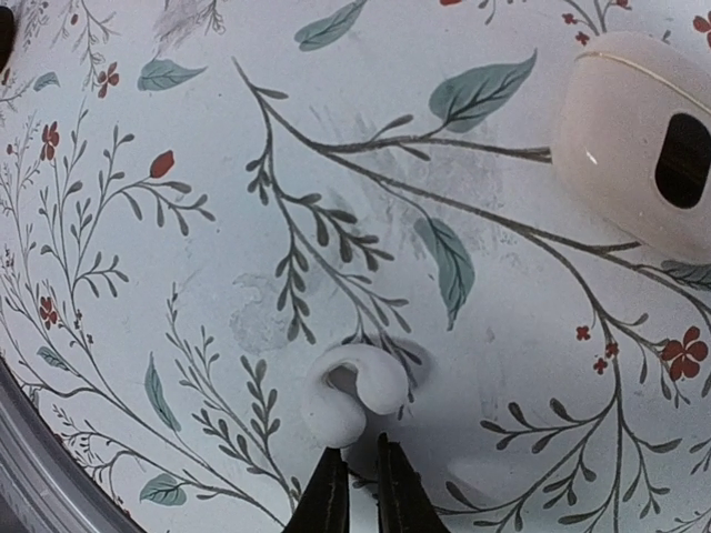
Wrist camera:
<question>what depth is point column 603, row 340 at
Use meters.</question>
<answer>Approximately 0.079m.</answer>
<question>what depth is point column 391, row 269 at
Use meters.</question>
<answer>Approximately 0.092m.</answer>
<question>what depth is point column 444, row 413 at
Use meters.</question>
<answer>Approximately 0.090m.</answer>
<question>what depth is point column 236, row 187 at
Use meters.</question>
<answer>Approximately 0.101m.</answer>
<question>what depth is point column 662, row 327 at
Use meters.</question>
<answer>Approximately 0.074m.</answer>
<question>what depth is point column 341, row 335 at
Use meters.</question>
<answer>Approximately 0.096m.</answer>
